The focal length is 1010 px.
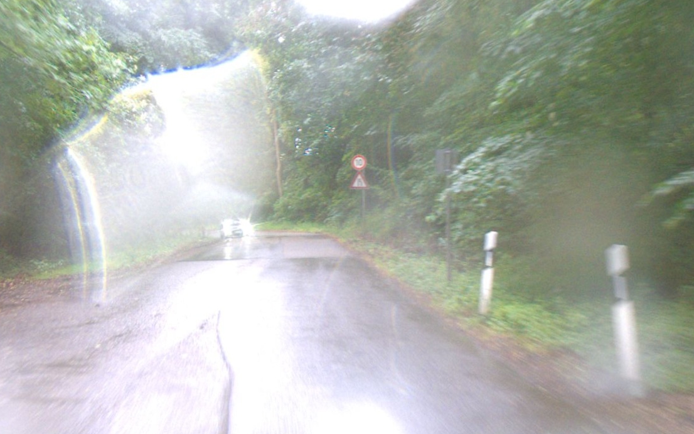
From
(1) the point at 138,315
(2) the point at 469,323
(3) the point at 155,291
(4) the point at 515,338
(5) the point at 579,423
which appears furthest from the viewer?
(3) the point at 155,291

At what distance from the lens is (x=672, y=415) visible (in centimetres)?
759

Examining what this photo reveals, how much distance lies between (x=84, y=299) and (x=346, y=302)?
4.80 meters

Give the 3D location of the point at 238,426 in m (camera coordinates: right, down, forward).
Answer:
(-0.77, 1.40, 7.15)

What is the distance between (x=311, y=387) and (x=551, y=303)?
6.88 metres

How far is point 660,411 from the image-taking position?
7598 millimetres

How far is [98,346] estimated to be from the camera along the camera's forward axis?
37.9 ft

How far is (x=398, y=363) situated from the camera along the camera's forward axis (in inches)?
395

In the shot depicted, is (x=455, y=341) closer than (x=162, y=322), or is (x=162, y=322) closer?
(x=455, y=341)

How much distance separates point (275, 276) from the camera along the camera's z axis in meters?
23.2

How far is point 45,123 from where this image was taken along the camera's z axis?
26039mm

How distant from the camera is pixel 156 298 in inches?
707

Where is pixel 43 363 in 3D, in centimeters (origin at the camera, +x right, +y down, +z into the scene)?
(-308, 142, 1033)

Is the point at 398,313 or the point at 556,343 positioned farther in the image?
the point at 398,313

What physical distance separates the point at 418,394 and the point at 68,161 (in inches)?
899

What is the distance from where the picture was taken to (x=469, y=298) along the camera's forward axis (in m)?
14.4

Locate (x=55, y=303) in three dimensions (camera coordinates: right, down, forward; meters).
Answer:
(-4.91, 1.40, 17.13)

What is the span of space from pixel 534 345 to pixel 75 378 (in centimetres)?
488

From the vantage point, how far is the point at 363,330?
42.3 feet

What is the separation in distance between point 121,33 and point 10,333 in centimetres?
2814

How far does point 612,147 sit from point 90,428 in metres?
10.4

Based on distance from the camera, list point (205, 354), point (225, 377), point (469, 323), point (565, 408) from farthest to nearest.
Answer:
1. point (469, 323)
2. point (205, 354)
3. point (225, 377)
4. point (565, 408)

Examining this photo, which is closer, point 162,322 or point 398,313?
point 162,322
